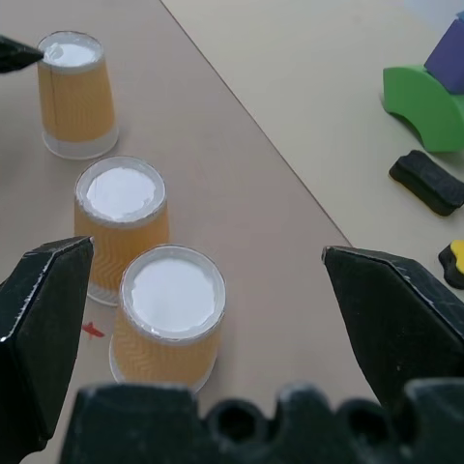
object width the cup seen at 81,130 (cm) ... 5.6
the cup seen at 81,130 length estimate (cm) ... 10.1
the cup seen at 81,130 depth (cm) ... 32.0
